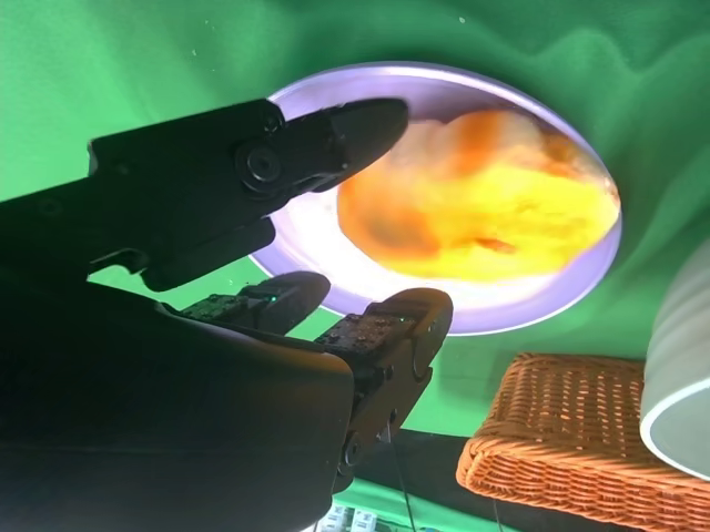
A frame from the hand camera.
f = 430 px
From the lens, pixel (641, 139) is about 17.4 cm away.
The distance between the lens and pixel (636, 444) is 25.2 cm.
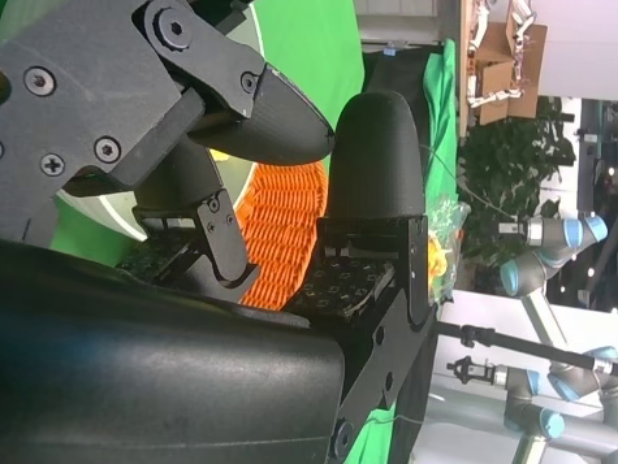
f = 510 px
From the lens, pixel (495, 200) is about 398.8 cm away.
The distance between the lens and pixel (474, 455) is 173.8 cm.
